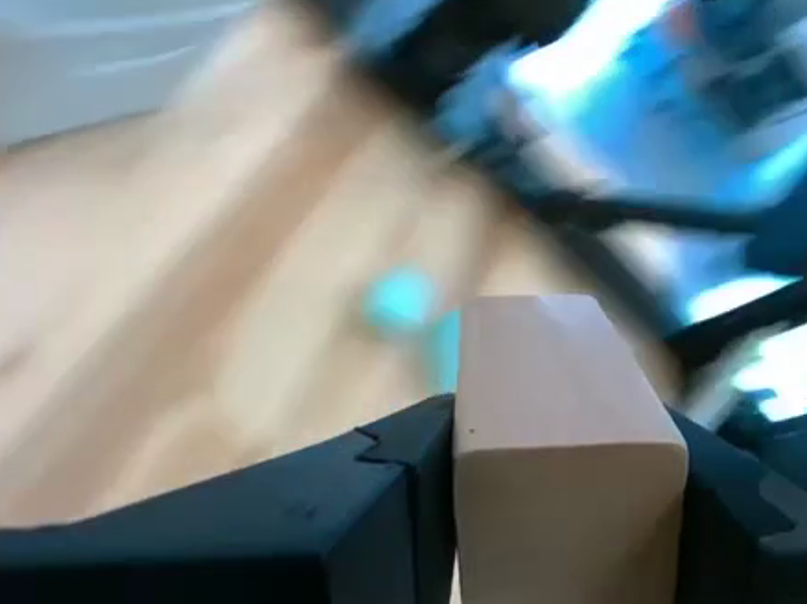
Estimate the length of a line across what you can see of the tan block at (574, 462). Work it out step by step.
True size: about 3.0 cm
Endpoints: (456, 462), (686, 462)
Size in pixels = 686 - 456 = 230 px
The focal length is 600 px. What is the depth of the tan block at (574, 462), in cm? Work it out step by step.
Depth = focal length * true size / size in pixels = 600 * 3.0 / 230 = 7.8 cm
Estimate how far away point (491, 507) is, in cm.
8.0
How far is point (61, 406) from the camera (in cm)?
23.2
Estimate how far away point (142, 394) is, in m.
0.254
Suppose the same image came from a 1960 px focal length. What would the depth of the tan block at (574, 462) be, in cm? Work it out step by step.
Depth = focal length * true size / size in pixels = 1960 * 3.0 / 230 = 25.6 cm
